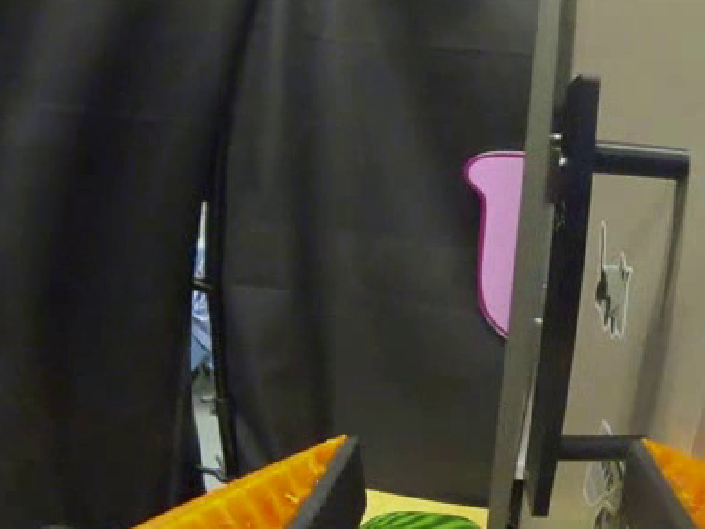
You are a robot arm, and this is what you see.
Q: Range to pixel 362,18? Use cm.
A: Roughly 72.5 cm.
Q: Can you measure pixel 265,177 to pixel 236,387? Use cm.
A: Roughly 33.4 cm.
Q: Find the distance between pixel 371,391 and the camera. Use cm.
A: Roughly 82.9 cm.
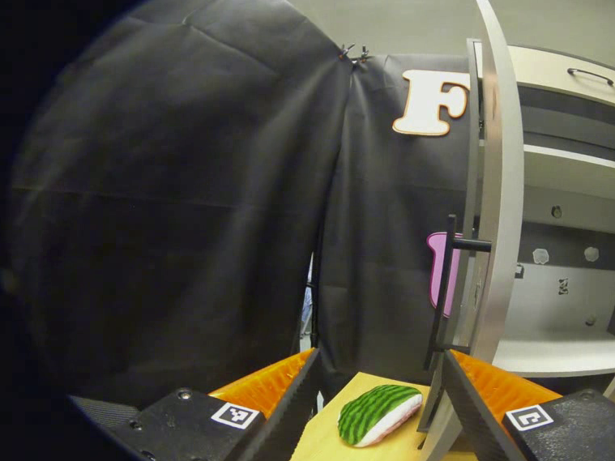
Q: Range to pixel 480,90? Use cm.
A: Roughly 34.3 cm.
Q: Can you measure pixel 480,90 to pixel 344,291? Use cm.
A: Roughly 70.6 cm.
Q: Find the distance between pixel 407,189 and the camera. Use cm.
A: Roughly 73.5 cm.
